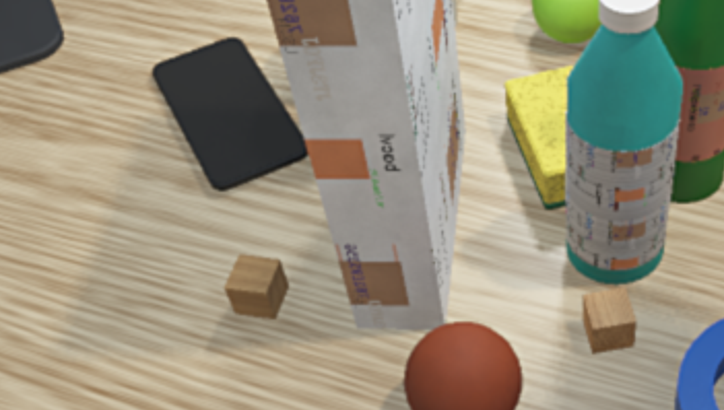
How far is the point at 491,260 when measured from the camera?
0.669m

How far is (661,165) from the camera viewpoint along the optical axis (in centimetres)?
57.0

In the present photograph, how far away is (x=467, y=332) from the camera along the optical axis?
553mm

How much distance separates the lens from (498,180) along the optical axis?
716mm

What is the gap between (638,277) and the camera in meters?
0.636

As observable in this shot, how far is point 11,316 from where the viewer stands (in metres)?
0.699

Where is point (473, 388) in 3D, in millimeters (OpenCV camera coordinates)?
(59, 97, 536)

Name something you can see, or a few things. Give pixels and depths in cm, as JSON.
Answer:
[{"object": "block", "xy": [256, 287], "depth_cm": 64.8}, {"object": "phone", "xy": [229, 114], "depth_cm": 79.0}]

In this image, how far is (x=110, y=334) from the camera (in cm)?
67.6

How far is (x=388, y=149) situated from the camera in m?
0.527

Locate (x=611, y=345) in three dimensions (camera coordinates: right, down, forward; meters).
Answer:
(0.149, 0.084, 0.602)
